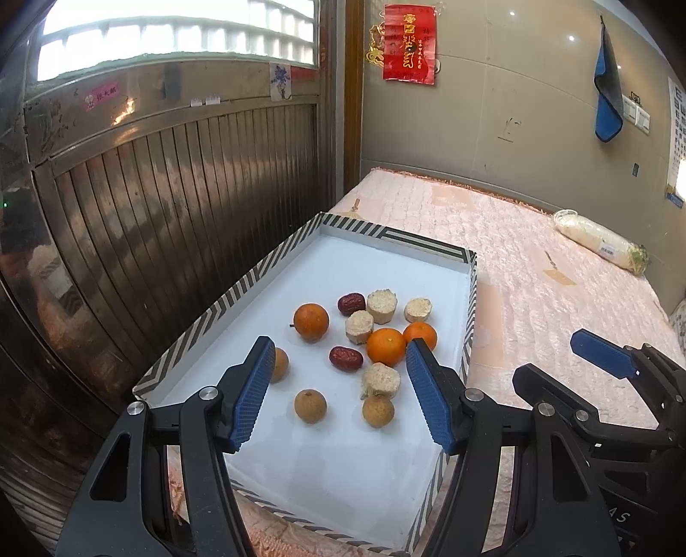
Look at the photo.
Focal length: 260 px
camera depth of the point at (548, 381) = 9 centimetres.
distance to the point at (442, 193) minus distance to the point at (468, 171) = -16 centimetres.
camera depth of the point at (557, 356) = 21 centimetres.
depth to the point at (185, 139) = 27 centimetres.
